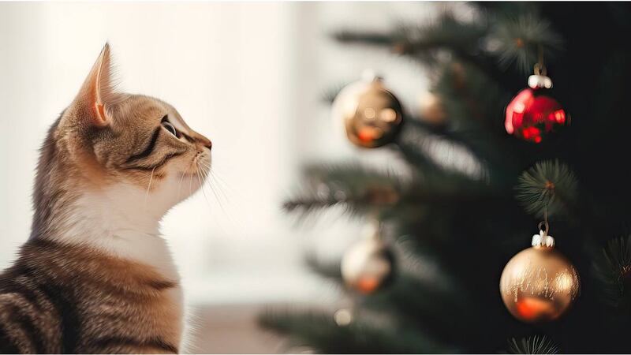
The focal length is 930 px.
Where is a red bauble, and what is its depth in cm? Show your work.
Pixel: (535, 111)
Opposite edges: (524, 139), (548, 77)
Span in the image = √((548 - 524)² + (139 - 77)²) = 66 px
Real span ≈ 5.1 cm
Distance from the camera = focal length × real span / span in the image = 930 × 5.1 / 66 = 71.9 cm
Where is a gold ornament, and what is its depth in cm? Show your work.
Pixel: (539, 282)
Opposite edges: (528, 322), (551, 237)
Span in the image = √((551 - 528)² + (322 - 237)²) = 88 px
Real span ≈ 6.3 cm
Distance from the camera = focal length × real span / span in the image = 930 × 6.3 / 88 = 66.6 cm
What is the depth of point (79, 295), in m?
0.472
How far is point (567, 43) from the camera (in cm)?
88.8
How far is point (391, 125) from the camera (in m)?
0.848
